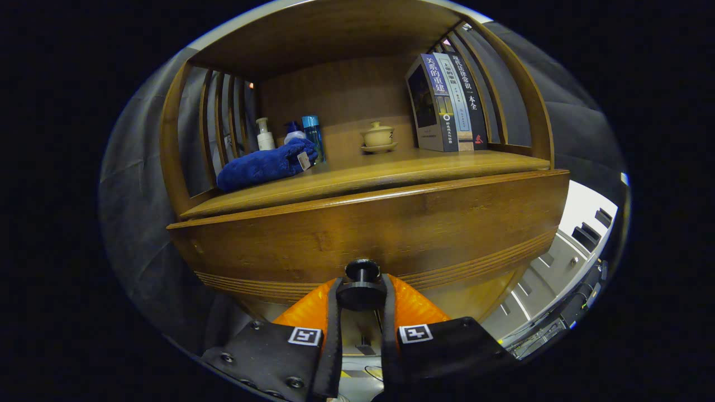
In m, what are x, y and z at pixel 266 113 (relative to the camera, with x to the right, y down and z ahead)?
(-0.308, -0.350, 0.456)

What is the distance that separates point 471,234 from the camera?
13.4cm

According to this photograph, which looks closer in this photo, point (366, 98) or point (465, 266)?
point (465, 266)

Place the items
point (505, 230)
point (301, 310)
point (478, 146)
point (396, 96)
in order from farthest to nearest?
point (396, 96) → point (478, 146) → point (505, 230) → point (301, 310)

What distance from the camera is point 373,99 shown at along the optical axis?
44.9 centimetres

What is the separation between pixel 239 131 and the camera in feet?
1.468

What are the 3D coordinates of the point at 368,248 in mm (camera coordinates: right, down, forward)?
(5, 35, 137)

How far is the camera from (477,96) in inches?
9.49

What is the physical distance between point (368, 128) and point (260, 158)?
331mm

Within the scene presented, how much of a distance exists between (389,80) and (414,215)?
53.6cm

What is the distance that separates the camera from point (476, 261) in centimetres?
14.7

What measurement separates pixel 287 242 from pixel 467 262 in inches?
6.40

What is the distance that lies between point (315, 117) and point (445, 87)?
0.346 meters

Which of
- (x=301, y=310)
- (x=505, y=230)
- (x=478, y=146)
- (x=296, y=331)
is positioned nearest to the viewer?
(x=296, y=331)

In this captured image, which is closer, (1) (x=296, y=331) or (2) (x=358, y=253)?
(1) (x=296, y=331)

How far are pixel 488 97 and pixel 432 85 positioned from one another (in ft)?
0.439

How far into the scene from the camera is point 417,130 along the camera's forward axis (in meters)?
0.411

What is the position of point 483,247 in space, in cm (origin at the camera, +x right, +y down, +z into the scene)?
(11.4, 4.2, 14.1)

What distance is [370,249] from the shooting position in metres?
0.137

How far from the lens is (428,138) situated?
349 millimetres

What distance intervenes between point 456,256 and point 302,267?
13.7 cm

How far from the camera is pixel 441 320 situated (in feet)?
0.238
